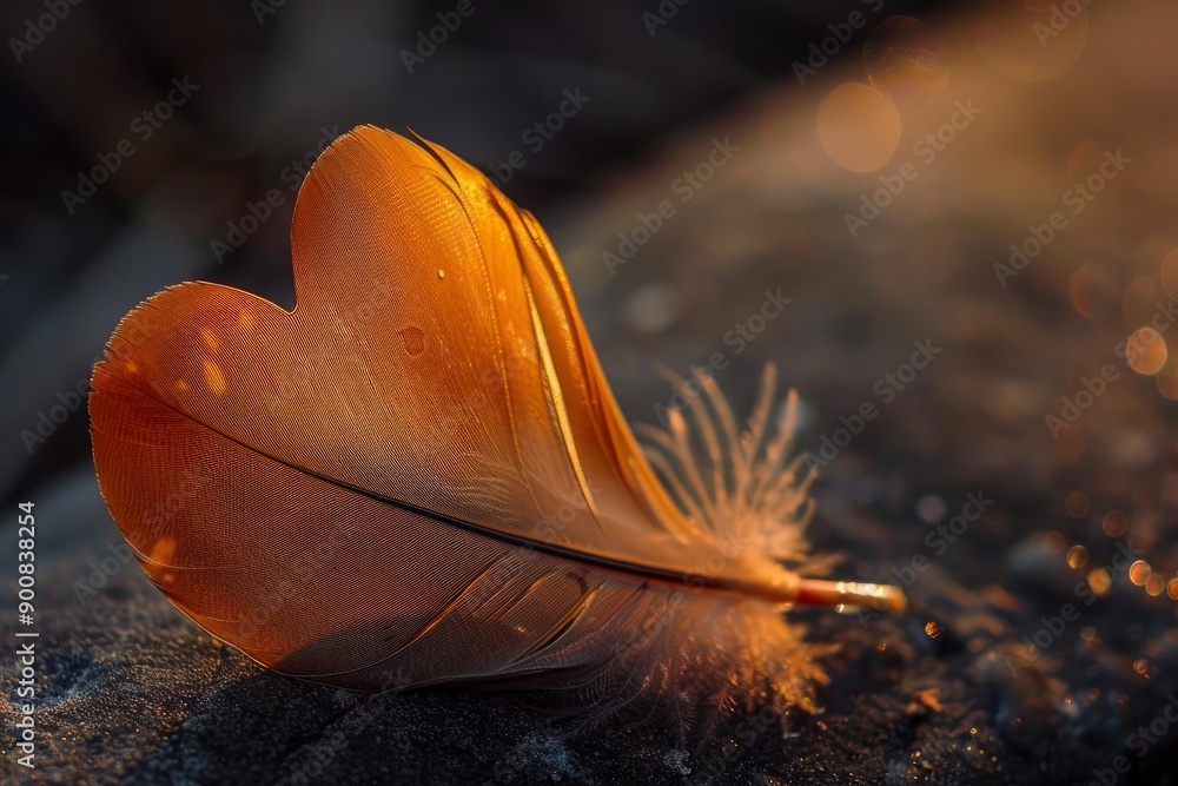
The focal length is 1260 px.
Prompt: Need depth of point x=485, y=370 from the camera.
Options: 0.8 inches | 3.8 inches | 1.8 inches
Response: 3.8 inches

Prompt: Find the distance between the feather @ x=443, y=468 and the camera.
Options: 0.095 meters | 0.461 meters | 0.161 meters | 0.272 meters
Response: 0.095 meters

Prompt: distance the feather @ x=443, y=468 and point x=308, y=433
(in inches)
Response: 0.4 inches.

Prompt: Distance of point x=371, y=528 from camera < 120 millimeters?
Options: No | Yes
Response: Yes

